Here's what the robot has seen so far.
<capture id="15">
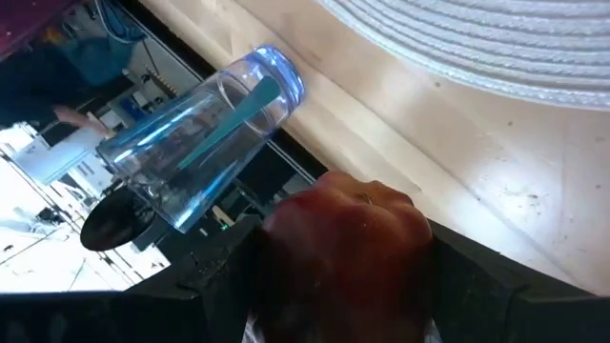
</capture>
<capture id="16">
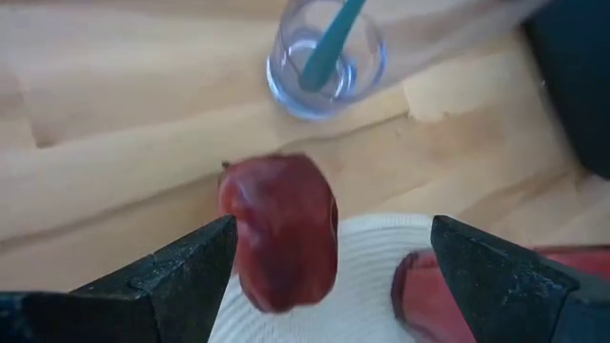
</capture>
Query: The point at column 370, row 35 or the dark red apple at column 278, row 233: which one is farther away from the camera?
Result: The point at column 370, row 35
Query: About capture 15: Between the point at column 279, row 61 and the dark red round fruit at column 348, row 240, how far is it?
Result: 20.0cm
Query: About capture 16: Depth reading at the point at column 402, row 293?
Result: 19.9cm
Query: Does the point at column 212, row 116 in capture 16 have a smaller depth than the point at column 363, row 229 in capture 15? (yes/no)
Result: No
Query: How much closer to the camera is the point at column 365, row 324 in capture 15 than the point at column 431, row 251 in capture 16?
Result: 14.2cm
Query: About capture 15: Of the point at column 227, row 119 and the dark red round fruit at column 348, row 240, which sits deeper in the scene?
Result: The point at column 227, row 119
